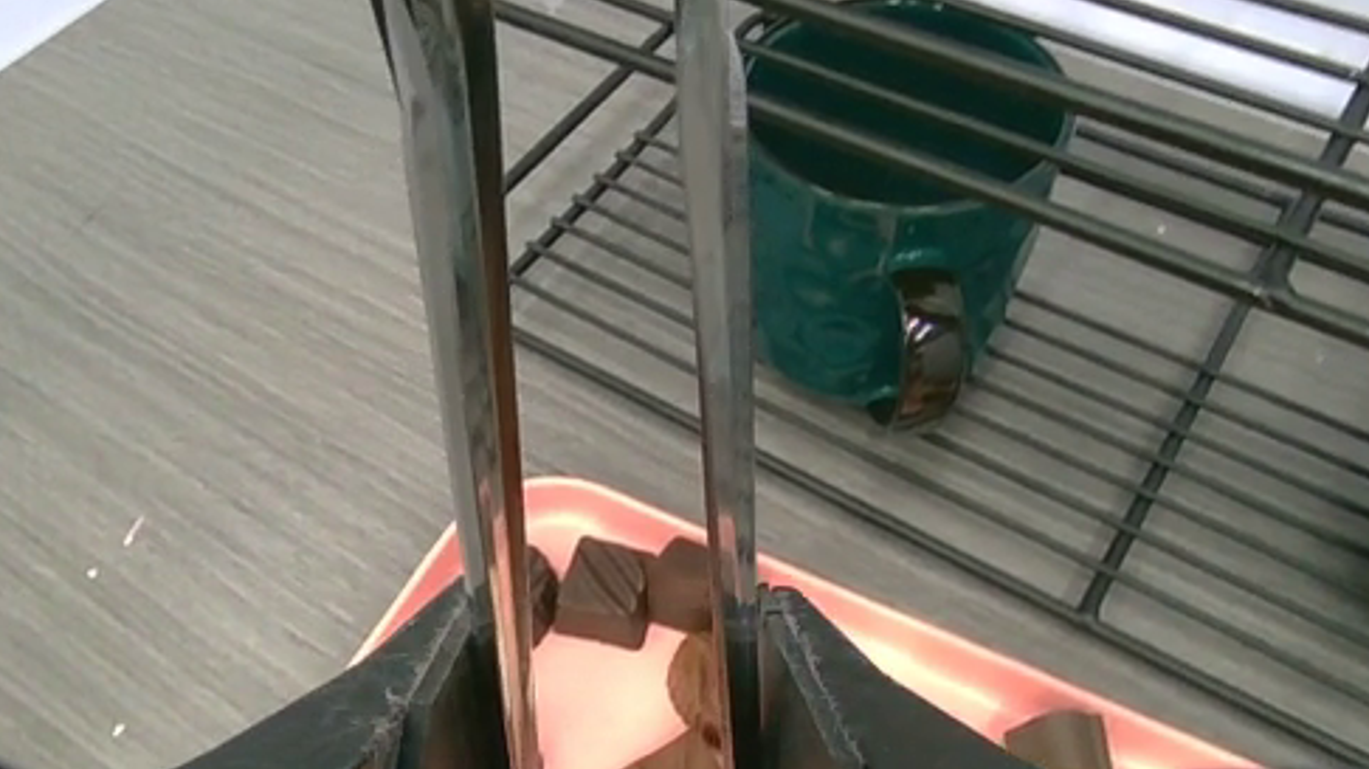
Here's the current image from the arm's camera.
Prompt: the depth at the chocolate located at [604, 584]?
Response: It's 307 millimeters away.

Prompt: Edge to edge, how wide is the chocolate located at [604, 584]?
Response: I'd estimate 23 millimeters.

